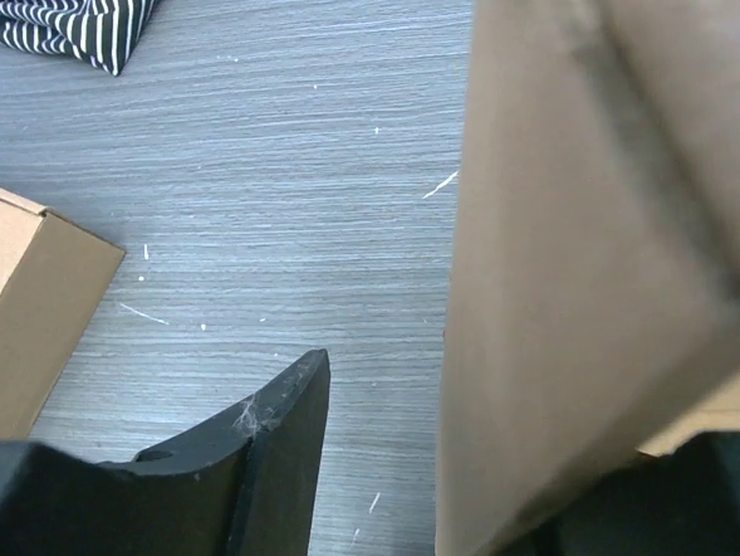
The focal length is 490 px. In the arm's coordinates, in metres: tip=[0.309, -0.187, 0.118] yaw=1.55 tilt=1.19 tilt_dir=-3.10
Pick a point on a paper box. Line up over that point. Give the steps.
Paper box: at (55, 269)
Spot straight below the gripper: (424, 399)
Offset right in the image: about -0.196 m
Offset up in the image: about 0.066 m
Image right, in the arm's axes = (cos(yaw), sin(yaw)) = (cos(1.55), sin(1.55)) = (0.021, 1.000)
Image up, in the arm's axes = (-sin(yaw), cos(yaw)) = (-1.000, 0.021)
Move = offset right * image right + offset up * image up = -0.196 * (0.021, 1.000) + 0.066 * (-1.000, 0.021) = (-0.070, -0.195) m
Target = tip + move = (0.309, -0.187) + (-0.070, -0.195) = (0.239, -0.382) m
Length of the move = sqrt((-0.070)^2 + (-0.195)^2) = 0.207 m
Lined up before the move (within 0.02 m)? 0.207 >= 0.02, so no
